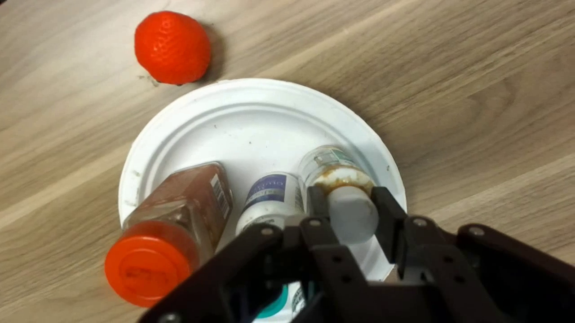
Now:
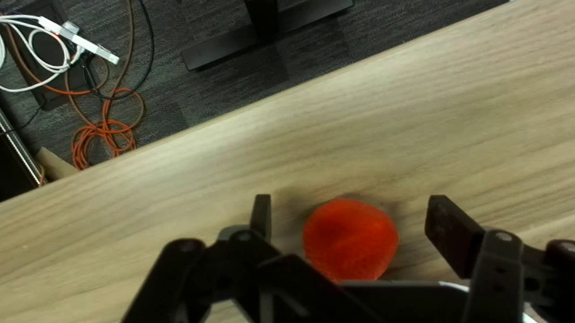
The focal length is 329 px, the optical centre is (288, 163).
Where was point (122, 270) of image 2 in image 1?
[25, 108]
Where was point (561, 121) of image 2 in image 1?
out of view
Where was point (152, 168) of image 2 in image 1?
[20, 16]
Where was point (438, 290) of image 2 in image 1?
on the gripper
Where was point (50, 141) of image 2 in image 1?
hidden
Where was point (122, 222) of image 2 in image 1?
[12, 67]
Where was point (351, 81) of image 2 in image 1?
out of view
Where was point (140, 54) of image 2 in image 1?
out of view
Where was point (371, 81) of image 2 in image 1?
out of view
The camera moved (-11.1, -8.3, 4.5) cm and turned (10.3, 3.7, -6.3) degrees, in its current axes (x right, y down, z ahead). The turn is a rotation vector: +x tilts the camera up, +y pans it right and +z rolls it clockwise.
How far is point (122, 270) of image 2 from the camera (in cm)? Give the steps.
Same point in image 1: (25, 108)
Lens distortion: small
Corrected for the turn = (25, 108) rotated by (-10.3, -3.7, 6.3) degrees = (0, 136)
Parallax in y = 136 - 270 = -134 px
Pixels from centre = 136 - 163 = -27 px
Depth = (focal length · move down - pixels from centre · move ahead) / parallax = (329 · (-8.3) - (-27) · 4.5) / (-134) = (-2730.7 - (-121.5)) / (-134) = -2609.2 / (-134) = 19.5 cm
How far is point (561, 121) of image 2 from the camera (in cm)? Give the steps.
Same point in image 1: out of view, so can't triangulate
Estimated depth ≈ 18.1 cm
